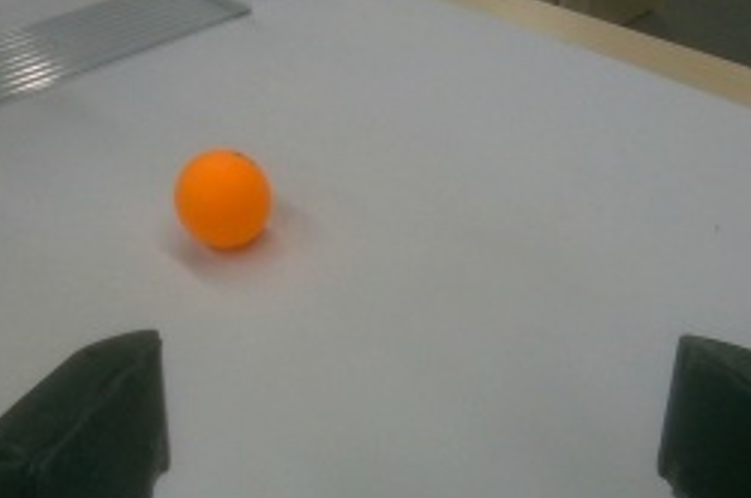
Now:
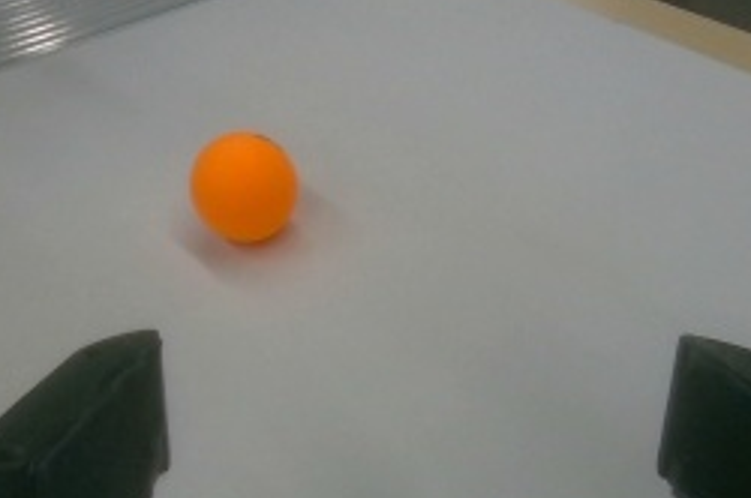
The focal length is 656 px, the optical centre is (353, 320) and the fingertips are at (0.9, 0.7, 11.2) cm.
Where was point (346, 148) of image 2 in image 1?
[319, 164]
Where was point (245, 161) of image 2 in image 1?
[223, 176]
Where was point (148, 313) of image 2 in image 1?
[141, 316]
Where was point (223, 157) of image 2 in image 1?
[204, 173]
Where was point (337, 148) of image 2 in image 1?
[311, 165]
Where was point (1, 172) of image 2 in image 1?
[4, 194]
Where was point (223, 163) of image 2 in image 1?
[204, 178]
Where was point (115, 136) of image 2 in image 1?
[107, 160]
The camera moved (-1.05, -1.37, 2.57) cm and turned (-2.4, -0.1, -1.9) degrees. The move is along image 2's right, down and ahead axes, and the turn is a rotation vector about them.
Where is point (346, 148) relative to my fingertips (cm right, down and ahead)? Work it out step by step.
Match in image 1: (319, 164)
Lens distortion: small
With the camera's turn undone = (319, 164) rotated by (2.4, 0.1, 1.9) degrees = (325, 134)
Disparity in x = 325 - 346 = -21 px
Pixels from centre = 325 - 353 = -28 px
Depth = (focal length * move right - pixels from centre * move ahead) / disparity = (656 * (-1.05) - (-28) * 2.57) / (-21) = (-688.8 - (-71.96)) / (-21) = -616.84 / (-21) = 29.4 cm
Right of the camera = (x - centre x) * depth / focal length = (346 - 353) * 29.4 / 656 = -0.3 cm
Down from the camera = (y - centre y) * depth / focal length = (148 - 320) * 29.4 / 656 = -7.7 cm
Offset = (right, down, depth) - fingertips = (-0.3, -7.7, 29.4) - (0.9, 0.7, 11.2) = (-1.2, -8.4, 18.2) cm
Would the fingertips close on that exact spot? no
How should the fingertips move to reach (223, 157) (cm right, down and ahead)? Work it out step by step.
Match in image 1: (204, 173)
Lens distortion: small
With the camera's turn undone = (204, 173) rotated by (2.4, 0.1, 1.9) degrees = (209, 139)
Disparity in y = 139 - 157 = -18 px
Pixels from centre = 139 - 320 = -181 px
Depth = (focal length * move down - pixels from centre * move ahead) / disparity = (656 * (-1.37) - (-181) * 2.57) / (-18) = (-898.72 - (-465.17)) / (-18) = -433.55 / (-18) = 24.1 cm
Right of the camera = (x - centre x) * depth / focal length = (223 - 353) * 24.1 / 656 = -4.8 cm
Down from the camera = (y - centre y) * depth / focal length = (157 - 320) * 24.1 / 656 = -6.0 cm
Offset = (right, down, depth) - fingertips = (-4.8, -6.0, 24.1) - (0.9, 0.7, 11.2) = (-5.7, -6.7, 12.9) cm
Would the fingertips close on that exact spot? no
